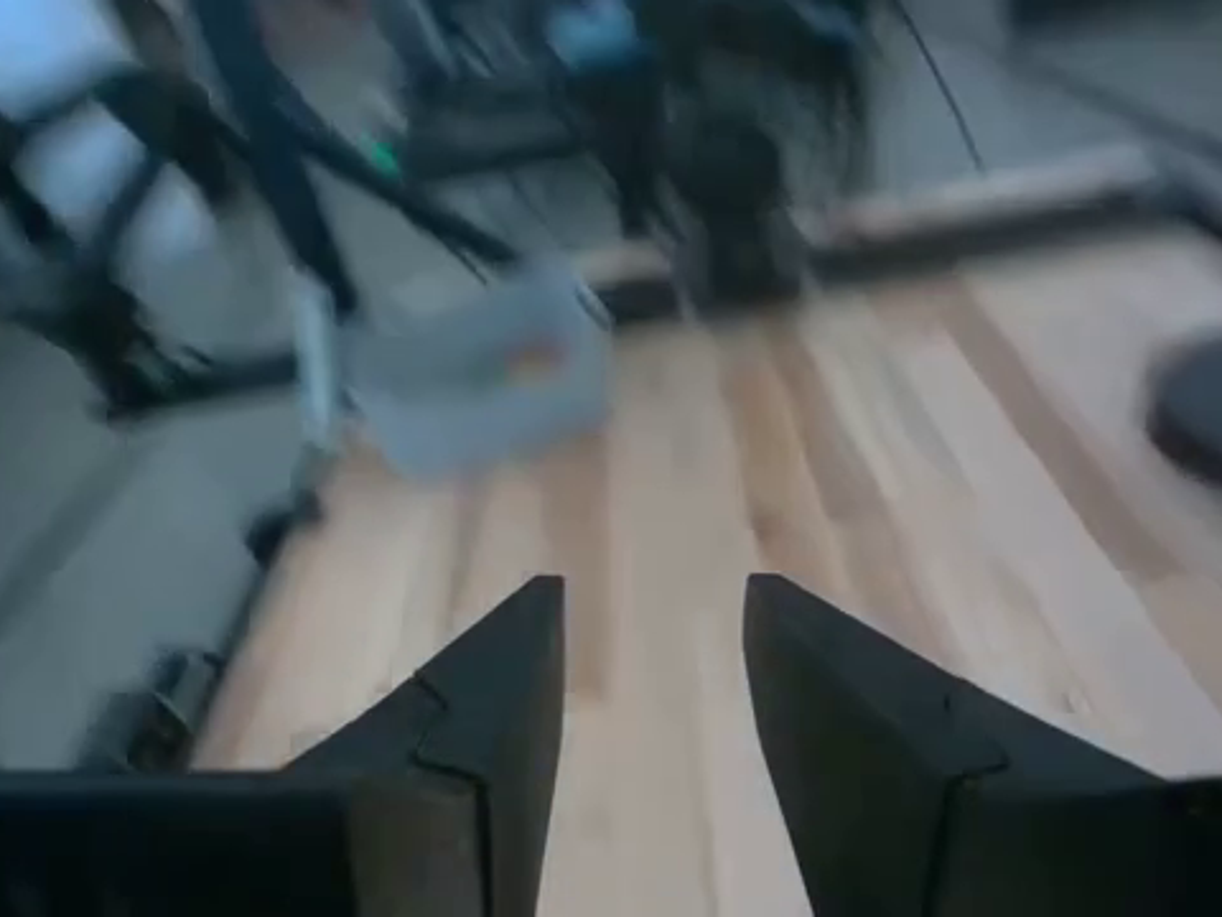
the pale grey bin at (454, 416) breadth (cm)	18.6
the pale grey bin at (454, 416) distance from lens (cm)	59.4
